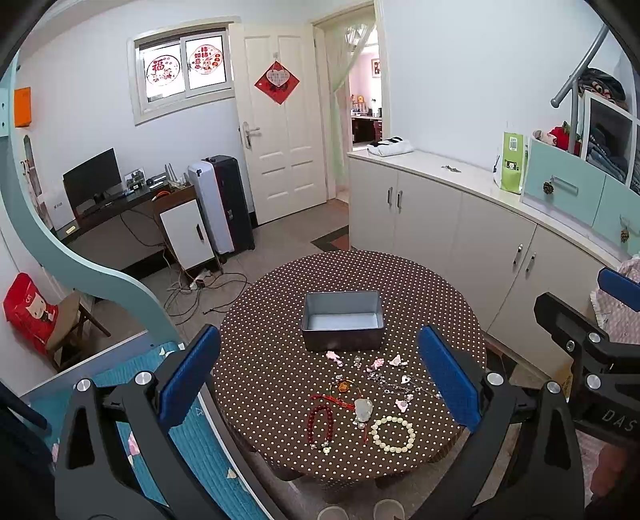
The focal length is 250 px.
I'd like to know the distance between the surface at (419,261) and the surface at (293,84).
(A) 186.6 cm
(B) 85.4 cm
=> (A) 186.6 cm
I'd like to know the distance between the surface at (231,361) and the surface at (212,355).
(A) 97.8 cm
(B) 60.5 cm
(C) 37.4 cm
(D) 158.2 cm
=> (C) 37.4 cm
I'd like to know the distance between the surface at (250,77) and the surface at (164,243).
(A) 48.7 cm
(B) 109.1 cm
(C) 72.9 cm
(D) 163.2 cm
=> (D) 163.2 cm
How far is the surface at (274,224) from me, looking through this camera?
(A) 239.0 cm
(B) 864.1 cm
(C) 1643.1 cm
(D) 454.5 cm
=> (A) 239.0 cm
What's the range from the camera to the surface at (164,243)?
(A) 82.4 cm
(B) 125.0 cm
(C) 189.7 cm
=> (C) 189.7 cm
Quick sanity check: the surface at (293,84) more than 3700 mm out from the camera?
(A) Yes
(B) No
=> (B) No
